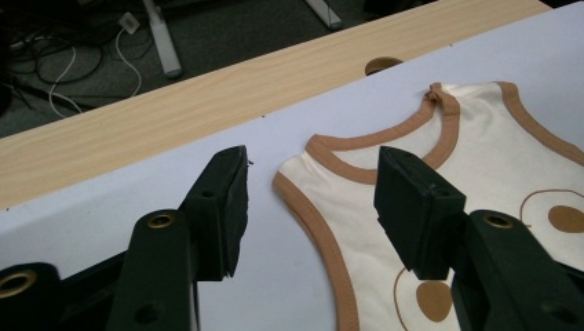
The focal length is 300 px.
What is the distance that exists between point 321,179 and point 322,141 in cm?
3.3

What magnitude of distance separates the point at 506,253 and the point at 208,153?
207 millimetres

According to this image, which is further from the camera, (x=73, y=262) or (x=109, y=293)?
(x=73, y=262)

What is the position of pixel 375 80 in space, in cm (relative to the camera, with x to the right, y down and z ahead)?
(7.6, -7.7, 27.2)

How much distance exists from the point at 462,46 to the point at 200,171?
27.6 cm

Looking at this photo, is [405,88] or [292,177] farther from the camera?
[405,88]

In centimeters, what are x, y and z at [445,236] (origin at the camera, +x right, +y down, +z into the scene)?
(3.9, 1.8, 7.6)

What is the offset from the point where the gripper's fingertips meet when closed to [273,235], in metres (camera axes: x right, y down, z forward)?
(-0.022, 0.044, 0.087)

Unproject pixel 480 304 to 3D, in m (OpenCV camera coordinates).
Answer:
(0.040, 0.030, 0.064)

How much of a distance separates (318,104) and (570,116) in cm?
20.9

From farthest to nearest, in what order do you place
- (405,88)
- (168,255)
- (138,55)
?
1. (138,55)
2. (405,88)
3. (168,255)

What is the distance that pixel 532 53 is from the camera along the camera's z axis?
28.9cm

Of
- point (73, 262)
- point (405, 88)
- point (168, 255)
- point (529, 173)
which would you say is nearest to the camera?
point (168, 255)

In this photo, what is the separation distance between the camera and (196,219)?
3.01 inches

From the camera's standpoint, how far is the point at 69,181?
9.67 inches

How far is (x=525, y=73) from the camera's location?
0.274m

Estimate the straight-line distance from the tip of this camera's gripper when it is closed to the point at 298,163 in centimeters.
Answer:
11.3

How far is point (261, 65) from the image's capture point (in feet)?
1.048

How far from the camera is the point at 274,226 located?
20.1 centimetres

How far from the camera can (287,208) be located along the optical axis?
0.208 metres

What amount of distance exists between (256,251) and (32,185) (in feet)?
0.661

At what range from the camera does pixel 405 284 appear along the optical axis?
0.590 ft

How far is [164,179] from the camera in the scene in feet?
0.730

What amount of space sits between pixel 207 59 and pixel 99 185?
117.0 centimetres

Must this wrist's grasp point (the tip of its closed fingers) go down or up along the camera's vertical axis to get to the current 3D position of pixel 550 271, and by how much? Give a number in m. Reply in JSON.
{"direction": "down", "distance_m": 0.018}

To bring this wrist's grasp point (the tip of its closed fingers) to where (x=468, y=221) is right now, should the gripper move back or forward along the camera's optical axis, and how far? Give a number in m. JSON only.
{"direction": "back", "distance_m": 0.041}

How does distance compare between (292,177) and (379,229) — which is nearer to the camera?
(379,229)
